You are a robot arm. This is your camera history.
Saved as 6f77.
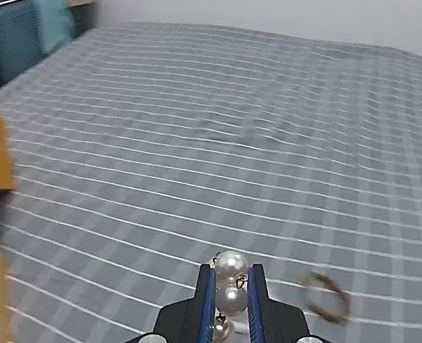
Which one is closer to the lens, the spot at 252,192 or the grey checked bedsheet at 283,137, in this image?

The spot at 252,192 sits closer.

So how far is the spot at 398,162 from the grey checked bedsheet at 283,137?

Somewhere around 23.1cm.

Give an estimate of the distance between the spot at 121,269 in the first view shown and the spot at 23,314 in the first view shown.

Somewhere around 13.1cm.

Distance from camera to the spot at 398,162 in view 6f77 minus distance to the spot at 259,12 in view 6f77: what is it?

Roughly -49.9cm.

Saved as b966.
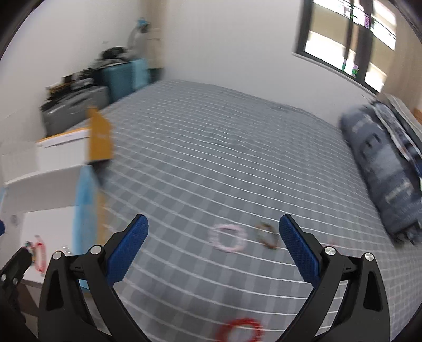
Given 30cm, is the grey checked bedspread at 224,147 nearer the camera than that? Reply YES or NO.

NO

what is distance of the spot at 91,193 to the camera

Close to 24.8cm.

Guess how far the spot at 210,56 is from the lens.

94.3cm.

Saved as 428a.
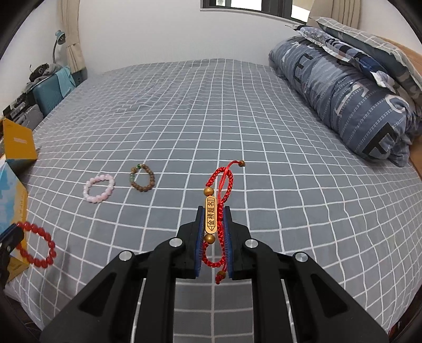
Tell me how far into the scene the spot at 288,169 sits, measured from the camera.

It's about 30.6cm away.

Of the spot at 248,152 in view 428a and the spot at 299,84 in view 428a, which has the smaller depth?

I'd say the spot at 248,152 in view 428a.

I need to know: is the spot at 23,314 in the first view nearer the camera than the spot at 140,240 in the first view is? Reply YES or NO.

YES

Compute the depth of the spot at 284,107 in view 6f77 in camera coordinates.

About 78.8cm.

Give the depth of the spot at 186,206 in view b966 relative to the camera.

36.6cm from the camera.

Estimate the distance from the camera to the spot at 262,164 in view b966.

Roughly 54.7cm from the viewpoint.

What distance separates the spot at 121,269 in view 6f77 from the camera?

About 39.8cm from the camera.

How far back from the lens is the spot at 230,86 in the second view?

Maybe 104.1cm.

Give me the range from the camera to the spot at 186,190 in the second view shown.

40.7cm from the camera.

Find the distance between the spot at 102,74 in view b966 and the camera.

Roughly 72.5cm.

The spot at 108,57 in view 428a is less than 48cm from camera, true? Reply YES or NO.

NO

